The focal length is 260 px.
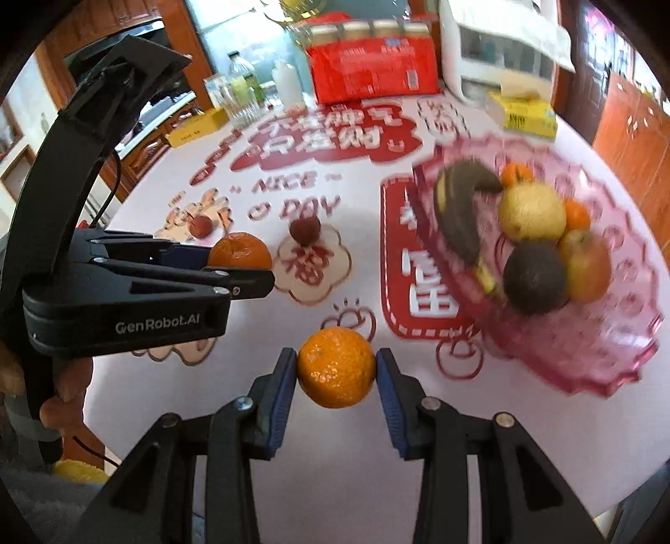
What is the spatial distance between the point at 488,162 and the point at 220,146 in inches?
20.31

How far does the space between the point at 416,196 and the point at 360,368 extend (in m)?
0.133

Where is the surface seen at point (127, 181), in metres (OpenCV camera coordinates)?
(-1.127, -0.577, 0.954)

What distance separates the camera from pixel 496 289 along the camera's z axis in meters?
0.160

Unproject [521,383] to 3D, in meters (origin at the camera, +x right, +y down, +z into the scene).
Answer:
(0.146, 0.075, 0.152)

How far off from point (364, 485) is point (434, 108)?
1.958 feet

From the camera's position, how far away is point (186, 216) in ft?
1.108

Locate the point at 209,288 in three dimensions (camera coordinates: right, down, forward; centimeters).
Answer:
(-5.0, 0.0, 9.3)

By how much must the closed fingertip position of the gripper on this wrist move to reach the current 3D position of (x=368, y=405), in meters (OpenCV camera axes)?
(0.023, 0.049, 0.041)

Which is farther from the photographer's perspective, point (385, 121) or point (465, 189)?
point (385, 121)

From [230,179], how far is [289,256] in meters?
0.219

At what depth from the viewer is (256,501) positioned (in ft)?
0.461

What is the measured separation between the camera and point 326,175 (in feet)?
1.032

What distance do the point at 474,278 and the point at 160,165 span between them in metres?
0.752

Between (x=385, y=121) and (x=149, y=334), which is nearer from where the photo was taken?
(x=149, y=334)

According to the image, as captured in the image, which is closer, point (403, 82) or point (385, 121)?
point (385, 121)

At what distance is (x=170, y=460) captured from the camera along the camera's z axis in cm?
4.7

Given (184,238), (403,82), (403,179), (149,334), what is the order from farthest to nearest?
1. (403,82)
2. (184,238)
3. (403,179)
4. (149,334)

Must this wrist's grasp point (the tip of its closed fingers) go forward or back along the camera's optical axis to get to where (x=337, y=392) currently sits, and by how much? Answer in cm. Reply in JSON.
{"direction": "back", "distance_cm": 2.8}

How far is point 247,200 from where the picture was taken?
0.320m

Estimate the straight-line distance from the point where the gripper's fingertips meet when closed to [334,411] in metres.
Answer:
0.069

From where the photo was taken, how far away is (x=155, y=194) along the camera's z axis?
42.1 centimetres

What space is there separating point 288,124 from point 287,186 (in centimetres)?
23.7

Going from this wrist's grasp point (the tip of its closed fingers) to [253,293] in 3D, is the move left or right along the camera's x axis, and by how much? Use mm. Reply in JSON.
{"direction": "left", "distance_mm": 49}

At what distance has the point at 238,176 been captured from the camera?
1.191 ft

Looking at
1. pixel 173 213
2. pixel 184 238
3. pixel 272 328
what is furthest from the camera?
pixel 173 213

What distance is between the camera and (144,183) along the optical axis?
0.490 meters
